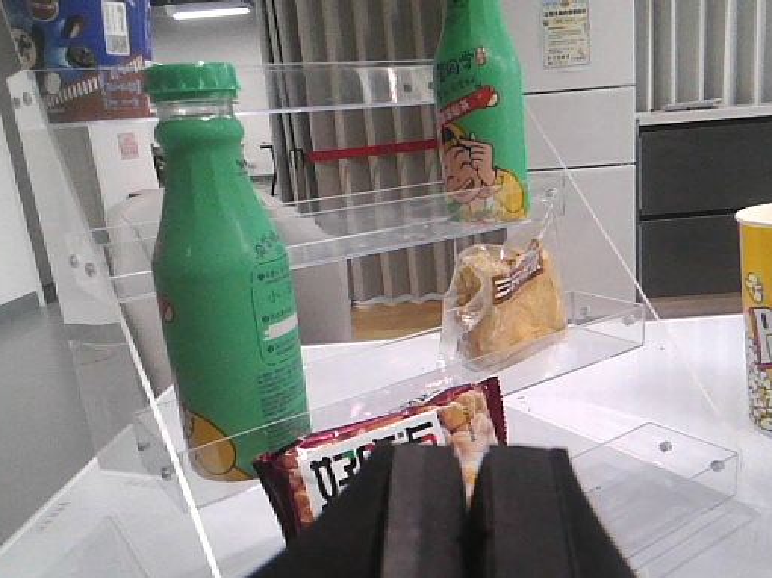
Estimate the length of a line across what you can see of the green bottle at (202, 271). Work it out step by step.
Actual size ≈ 6.3 cm
Edge pixels: (155, 279), (288, 257)
Size in pixels = sqrt((288 - 155)^2 + (279 - 257)^2) = 135 px
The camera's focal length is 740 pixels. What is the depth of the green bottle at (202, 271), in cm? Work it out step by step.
Depth = focal length * actual size / size in pixels = 740 * 6.3 / 135 = 34.5 cm
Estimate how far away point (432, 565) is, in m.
0.086
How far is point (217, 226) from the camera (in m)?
0.354
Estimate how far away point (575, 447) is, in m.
0.625
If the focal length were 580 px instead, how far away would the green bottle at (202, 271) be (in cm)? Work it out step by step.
Depth = focal length * actual size / size in pixels = 580 * 6.3 / 135 = 27.1 cm
